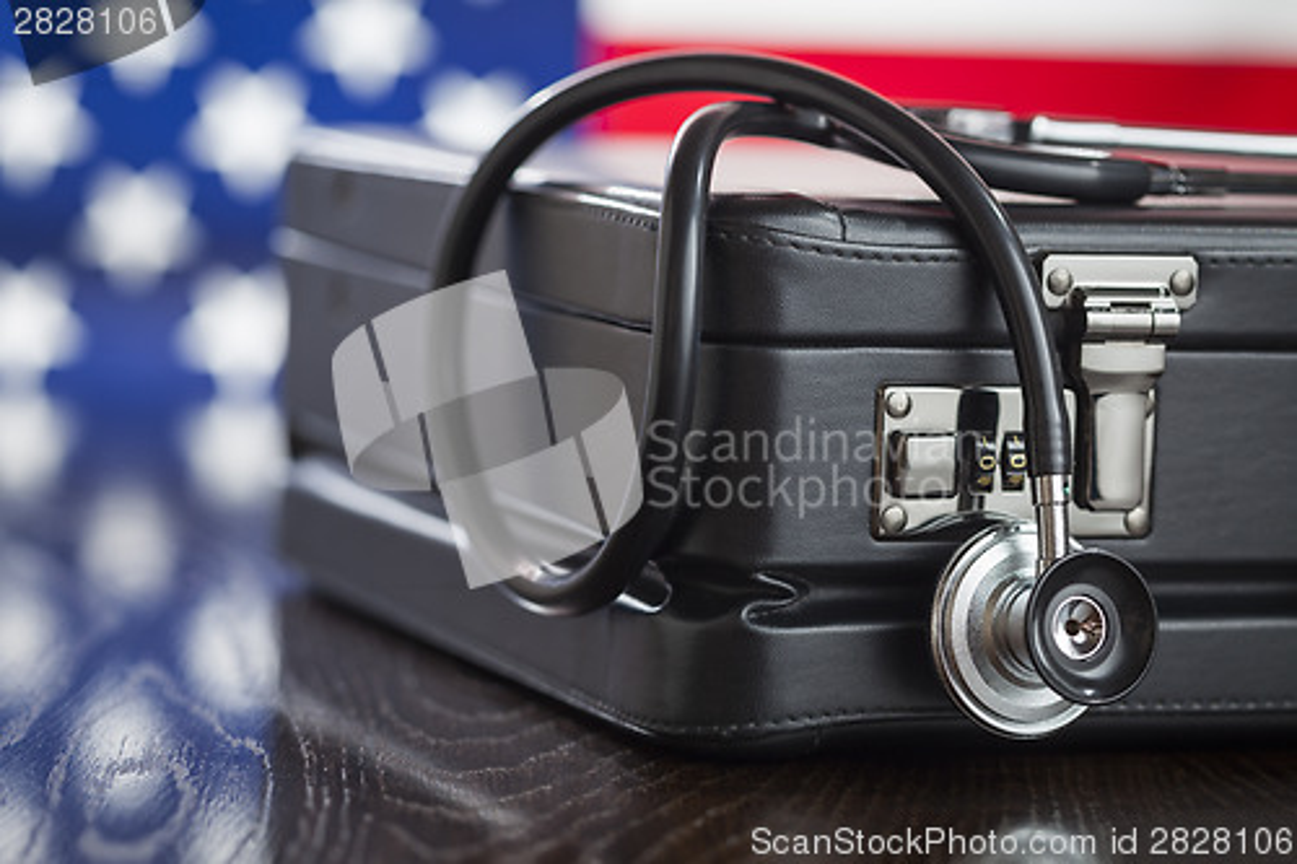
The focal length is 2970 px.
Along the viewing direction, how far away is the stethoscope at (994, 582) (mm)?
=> Looks like 606 millimeters.
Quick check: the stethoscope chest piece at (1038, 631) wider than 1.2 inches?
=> yep
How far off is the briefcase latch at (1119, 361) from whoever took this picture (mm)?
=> It's 622 millimeters away.
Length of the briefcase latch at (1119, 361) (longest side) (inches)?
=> 2.1 inches or so.
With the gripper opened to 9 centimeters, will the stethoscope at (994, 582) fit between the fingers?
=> nope
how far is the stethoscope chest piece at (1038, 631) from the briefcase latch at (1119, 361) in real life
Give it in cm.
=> ~7.1 centimeters
